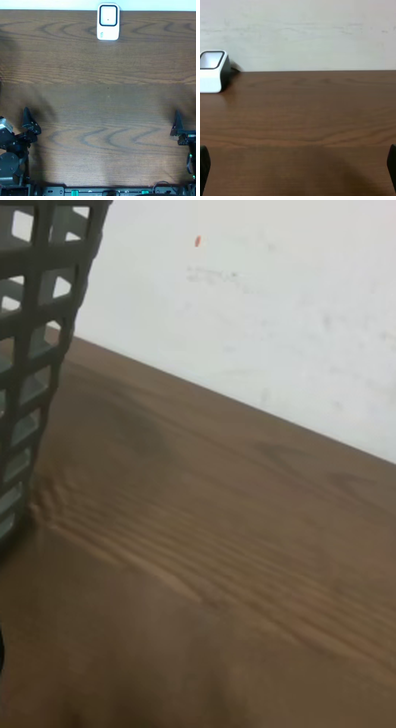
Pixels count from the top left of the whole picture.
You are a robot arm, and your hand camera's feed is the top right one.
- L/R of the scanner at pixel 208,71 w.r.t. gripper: Left
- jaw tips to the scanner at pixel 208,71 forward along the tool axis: 38 cm
